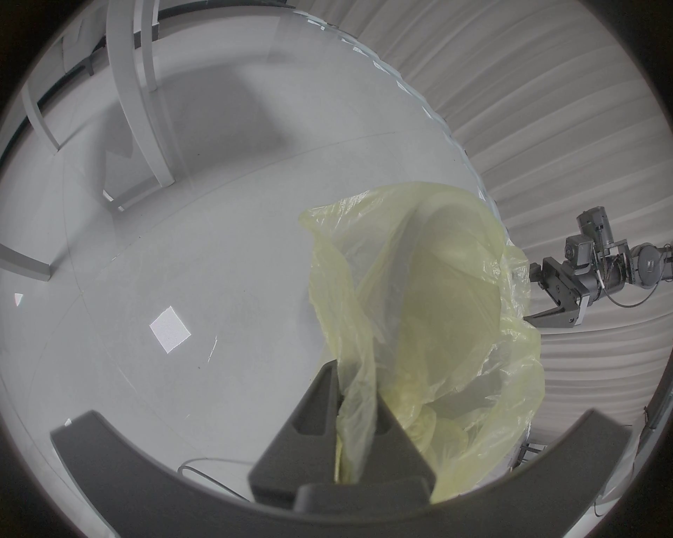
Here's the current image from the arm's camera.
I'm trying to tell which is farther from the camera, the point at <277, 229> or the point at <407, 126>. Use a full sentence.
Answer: For the point at <277, 229> versus the point at <407, 126>, the deeper object is the point at <407, 126>.
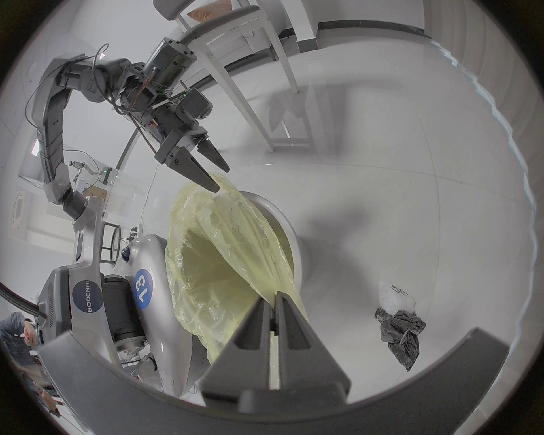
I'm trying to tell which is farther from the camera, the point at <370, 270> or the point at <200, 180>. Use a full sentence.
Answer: For the point at <370, 270> versus the point at <200, 180>, the deeper object is the point at <370, 270>.
